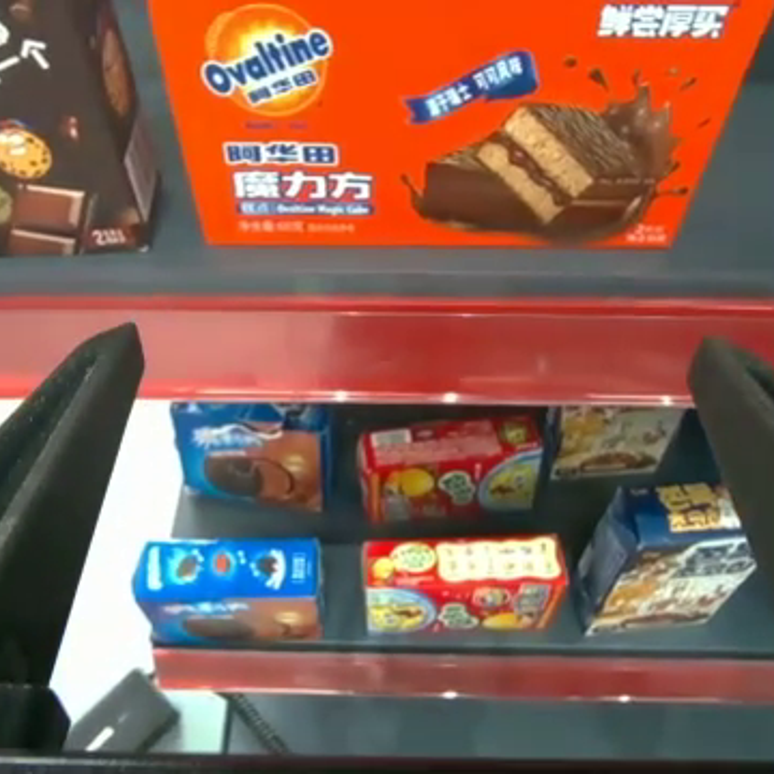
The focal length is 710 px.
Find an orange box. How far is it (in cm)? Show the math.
Pixel: (456, 119)
Opposite edges: (177, 124), (721, 124)
Size in pixels = 721 - 177 = 544 px
Actual size ≈ 15.7 cm
Distance = focal length × actual size / size in pixels = 710 × 15.7 / 544 = 20.5 cm
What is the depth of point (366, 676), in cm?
57.0
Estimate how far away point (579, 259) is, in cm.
23.4
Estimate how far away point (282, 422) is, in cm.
53.7
